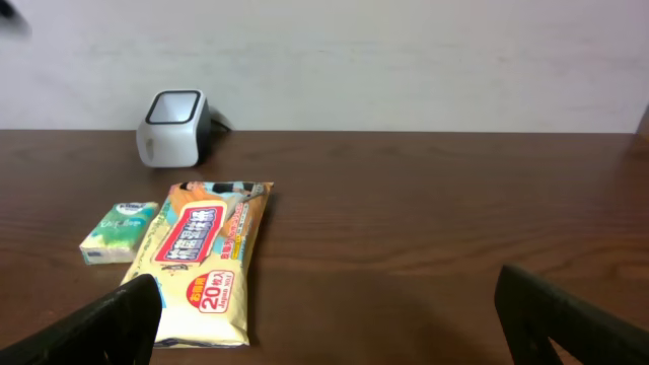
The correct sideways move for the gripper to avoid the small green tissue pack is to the right.
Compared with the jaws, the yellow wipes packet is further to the left in the image.
